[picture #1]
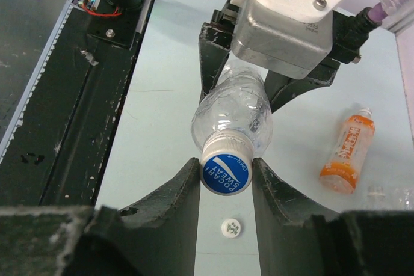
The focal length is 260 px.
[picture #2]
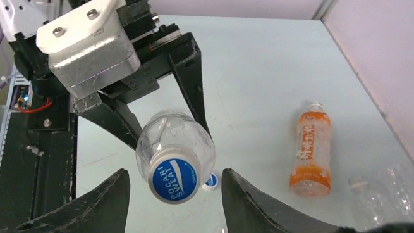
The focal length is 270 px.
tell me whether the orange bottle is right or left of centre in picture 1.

right

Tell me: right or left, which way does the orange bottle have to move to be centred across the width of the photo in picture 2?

left

